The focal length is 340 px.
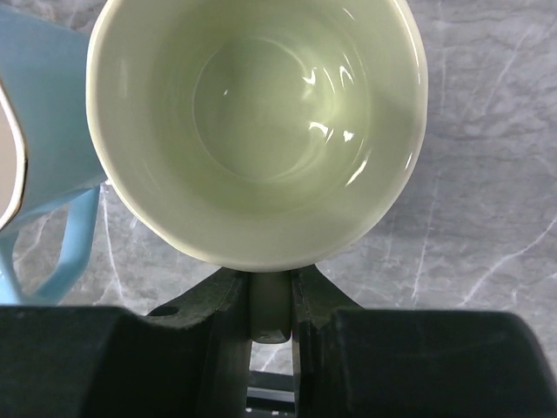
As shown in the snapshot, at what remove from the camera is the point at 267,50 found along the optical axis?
0.150m

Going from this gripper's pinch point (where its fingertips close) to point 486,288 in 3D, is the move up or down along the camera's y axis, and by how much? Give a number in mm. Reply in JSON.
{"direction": "down", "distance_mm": 36}

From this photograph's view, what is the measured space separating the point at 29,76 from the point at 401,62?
0.347ft

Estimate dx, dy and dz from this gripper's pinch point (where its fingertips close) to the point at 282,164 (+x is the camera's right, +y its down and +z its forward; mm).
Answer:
(4, -39, 17)

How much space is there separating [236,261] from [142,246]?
14.7 centimetres

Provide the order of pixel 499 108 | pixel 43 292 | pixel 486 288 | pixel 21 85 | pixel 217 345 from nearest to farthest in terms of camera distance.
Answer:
pixel 217 345, pixel 21 85, pixel 43 292, pixel 499 108, pixel 486 288

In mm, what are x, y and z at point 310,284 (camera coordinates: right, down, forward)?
(7, 21, 95)

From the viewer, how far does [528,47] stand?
0.182m

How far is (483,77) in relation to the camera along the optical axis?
0.187 metres

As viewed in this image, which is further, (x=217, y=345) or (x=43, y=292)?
(x=43, y=292)

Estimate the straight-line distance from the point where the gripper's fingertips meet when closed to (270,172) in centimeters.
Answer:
4.0

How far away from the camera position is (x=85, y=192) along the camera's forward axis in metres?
0.167

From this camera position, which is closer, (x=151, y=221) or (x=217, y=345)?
(x=217, y=345)

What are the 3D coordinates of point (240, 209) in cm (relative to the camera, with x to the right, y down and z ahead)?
(-1.7, 0.1, 13.3)

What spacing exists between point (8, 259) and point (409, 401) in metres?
0.142

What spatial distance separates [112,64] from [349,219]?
7.7cm

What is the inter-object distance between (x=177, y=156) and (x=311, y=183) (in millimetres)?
53

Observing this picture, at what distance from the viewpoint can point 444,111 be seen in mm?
194

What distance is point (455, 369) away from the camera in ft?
0.101

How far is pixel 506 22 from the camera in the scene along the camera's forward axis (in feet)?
0.586

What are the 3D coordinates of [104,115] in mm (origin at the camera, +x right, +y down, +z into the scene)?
(-47, -24, 89)

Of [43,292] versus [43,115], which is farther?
[43,292]

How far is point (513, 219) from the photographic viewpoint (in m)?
0.213

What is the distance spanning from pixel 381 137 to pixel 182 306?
7.4 centimetres

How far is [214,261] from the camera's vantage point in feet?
0.336

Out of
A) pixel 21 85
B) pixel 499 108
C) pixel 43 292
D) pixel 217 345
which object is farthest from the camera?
pixel 499 108

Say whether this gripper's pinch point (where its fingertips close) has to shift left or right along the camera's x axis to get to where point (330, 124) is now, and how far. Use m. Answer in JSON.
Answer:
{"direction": "right", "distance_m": 0.026}
